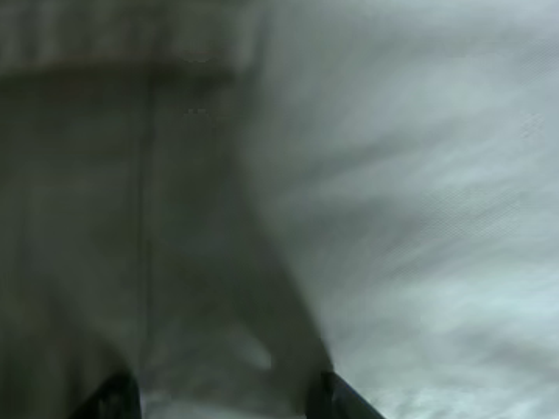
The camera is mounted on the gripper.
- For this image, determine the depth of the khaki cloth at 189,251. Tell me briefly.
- The depth at the khaki cloth at 189,251 is 9.4 cm.
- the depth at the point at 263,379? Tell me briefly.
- The point at 263,379 sits 10.5 cm from the camera.
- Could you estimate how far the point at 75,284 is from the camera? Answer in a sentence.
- By my estimate, the point at 75,284 is 9.0 cm from the camera.
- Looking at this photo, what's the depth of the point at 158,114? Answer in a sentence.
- Seen from the camera, the point at 158,114 lies at a depth of 8.8 cm.
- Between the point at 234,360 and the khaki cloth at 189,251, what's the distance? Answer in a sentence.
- The 3D distance between the point at 234,360 and the khaki cloth at 189,251 comes to 2.5 cm.
